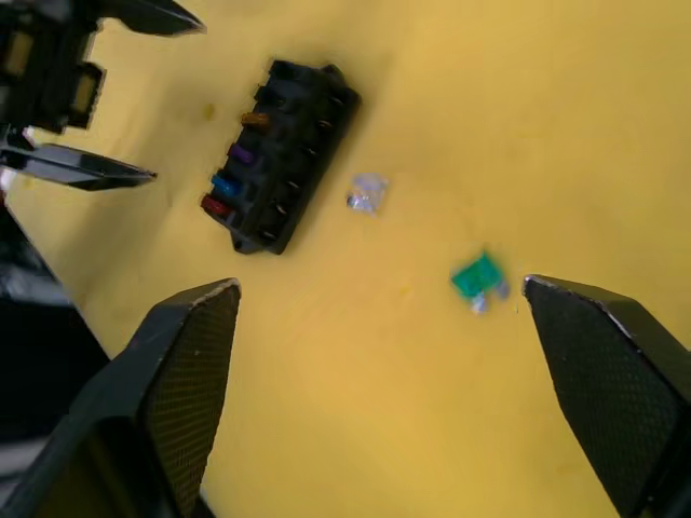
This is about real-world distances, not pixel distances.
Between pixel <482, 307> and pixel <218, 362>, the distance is one hundred six millimetres.
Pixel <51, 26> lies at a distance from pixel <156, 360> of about two hundred sixteen millimetres.
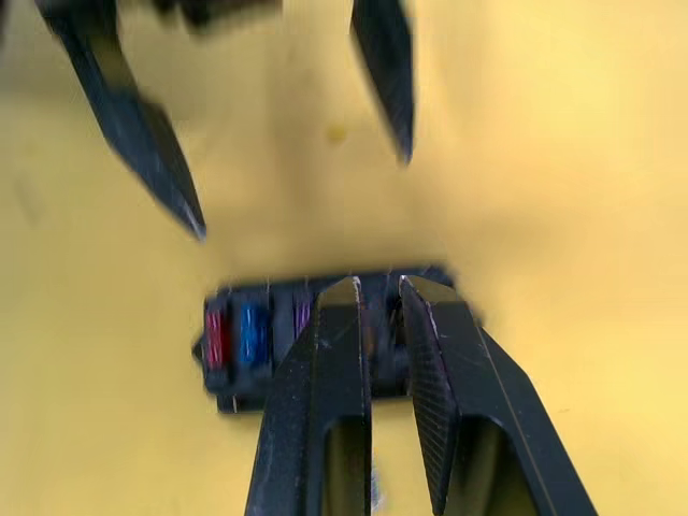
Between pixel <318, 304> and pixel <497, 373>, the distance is thirty-four millimetres.
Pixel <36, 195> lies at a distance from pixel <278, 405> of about two hundred two millimetres.
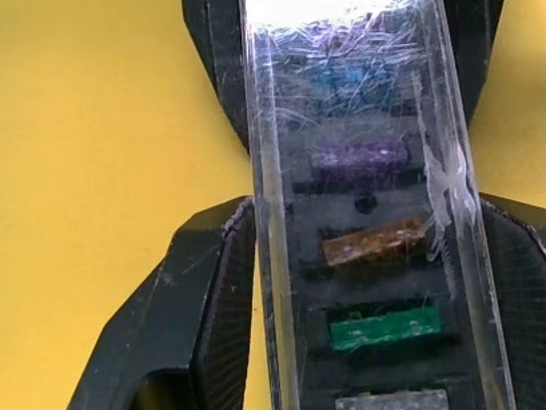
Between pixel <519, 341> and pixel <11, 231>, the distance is one hundred twenty-five millimetres.
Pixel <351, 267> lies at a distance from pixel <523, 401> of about thirty-four millimetres.
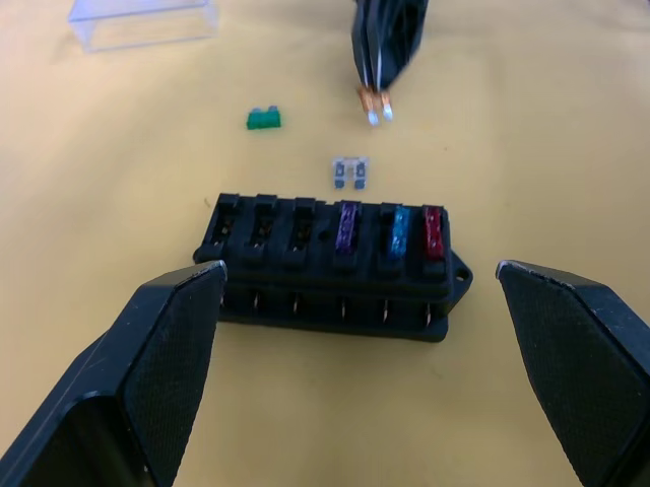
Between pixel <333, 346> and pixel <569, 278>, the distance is ninety-one millimetres.
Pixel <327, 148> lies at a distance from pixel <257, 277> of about ninety-two millimetres.
